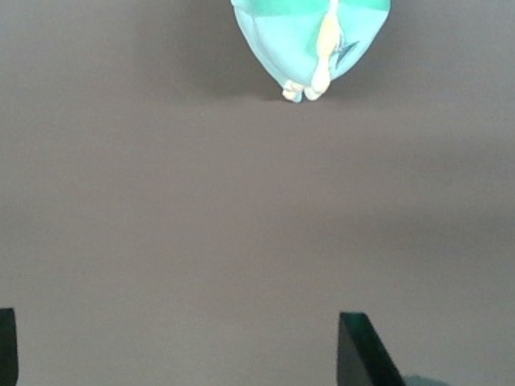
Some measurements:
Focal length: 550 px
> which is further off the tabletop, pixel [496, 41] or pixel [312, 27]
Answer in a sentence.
Pixel [312, 27] is higher.
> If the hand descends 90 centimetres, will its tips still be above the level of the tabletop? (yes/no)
no
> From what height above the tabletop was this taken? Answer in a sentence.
The camera is at 56.3 centimetres.
